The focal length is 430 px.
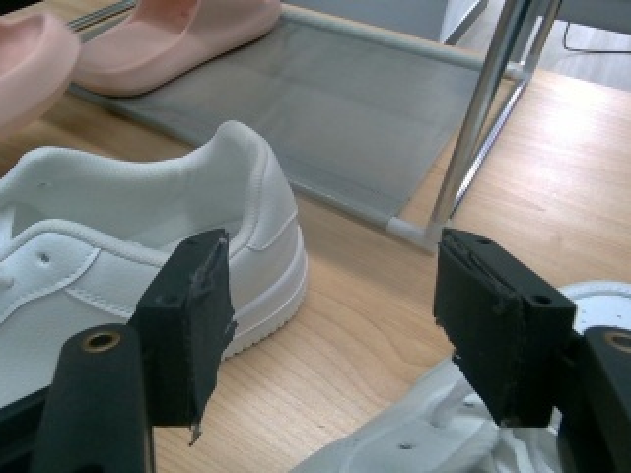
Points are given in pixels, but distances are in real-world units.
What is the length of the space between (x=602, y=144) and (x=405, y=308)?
0.811 ft

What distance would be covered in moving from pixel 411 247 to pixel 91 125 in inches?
11.46

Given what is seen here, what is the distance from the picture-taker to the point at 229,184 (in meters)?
0.222

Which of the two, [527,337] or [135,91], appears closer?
[527,337]

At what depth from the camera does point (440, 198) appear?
0.253m

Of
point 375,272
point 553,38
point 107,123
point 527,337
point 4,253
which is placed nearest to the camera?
point 527,337

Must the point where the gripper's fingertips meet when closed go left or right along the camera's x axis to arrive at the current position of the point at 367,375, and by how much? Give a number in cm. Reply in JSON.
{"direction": "right", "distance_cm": 2.3}

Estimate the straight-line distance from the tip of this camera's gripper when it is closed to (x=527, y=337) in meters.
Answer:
0.052

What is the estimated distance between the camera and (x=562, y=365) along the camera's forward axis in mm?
71

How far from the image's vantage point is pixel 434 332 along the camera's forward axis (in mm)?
244

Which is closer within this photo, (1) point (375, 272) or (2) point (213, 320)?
(2) point (213, 320)

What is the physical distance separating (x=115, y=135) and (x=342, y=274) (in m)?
0.235

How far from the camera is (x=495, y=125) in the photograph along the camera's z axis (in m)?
0.369

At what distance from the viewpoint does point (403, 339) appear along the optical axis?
240 millimetres

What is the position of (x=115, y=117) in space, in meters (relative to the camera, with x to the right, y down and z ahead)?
(-0.179, -0.107, 0.374)

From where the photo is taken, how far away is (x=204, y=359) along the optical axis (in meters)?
0.079

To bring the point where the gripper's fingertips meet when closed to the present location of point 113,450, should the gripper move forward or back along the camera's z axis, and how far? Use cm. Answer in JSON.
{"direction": "back", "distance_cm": 6.6}

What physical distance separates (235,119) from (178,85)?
0.084 meters

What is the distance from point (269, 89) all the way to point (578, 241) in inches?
11.24

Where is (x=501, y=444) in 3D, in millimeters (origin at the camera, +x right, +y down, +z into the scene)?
(46, 51, 107)

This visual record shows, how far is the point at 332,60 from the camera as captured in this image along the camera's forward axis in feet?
1.458

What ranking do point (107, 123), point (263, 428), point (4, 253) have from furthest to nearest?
point (107, 123), point (263, 428), point (4, 253)

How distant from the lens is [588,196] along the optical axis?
323 mm

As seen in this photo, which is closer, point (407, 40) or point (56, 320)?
point (56, 320)

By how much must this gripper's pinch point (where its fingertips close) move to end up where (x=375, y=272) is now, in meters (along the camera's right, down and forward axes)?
(0.033, 0.016, 0.157)

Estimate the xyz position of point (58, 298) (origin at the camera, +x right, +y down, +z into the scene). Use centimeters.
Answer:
(-9.4, 2.3, 15.3)

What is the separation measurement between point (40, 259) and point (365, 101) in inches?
12.37
